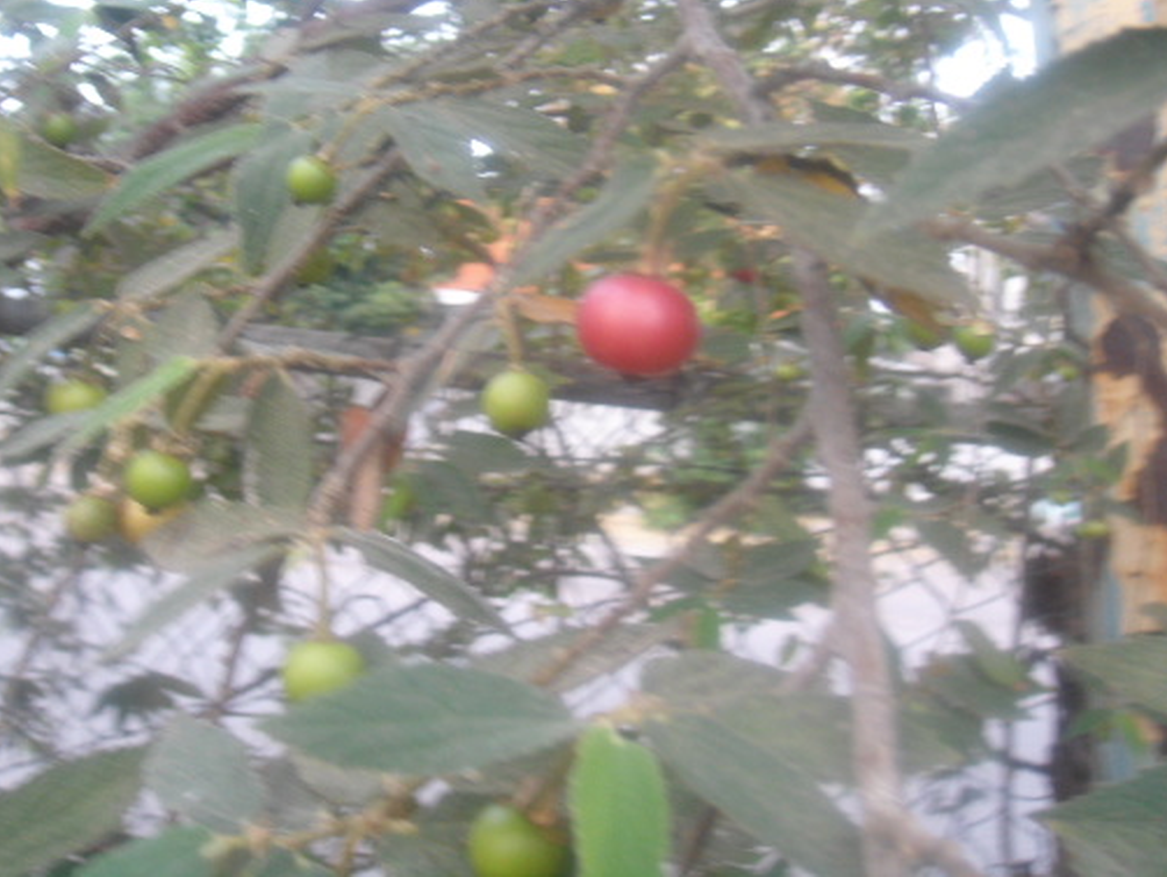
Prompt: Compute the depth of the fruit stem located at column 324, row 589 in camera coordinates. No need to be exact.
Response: 0.21 meters

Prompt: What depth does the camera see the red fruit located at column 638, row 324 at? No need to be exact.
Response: 0.23 meters

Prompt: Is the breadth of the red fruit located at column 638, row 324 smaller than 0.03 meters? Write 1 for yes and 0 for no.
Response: 1

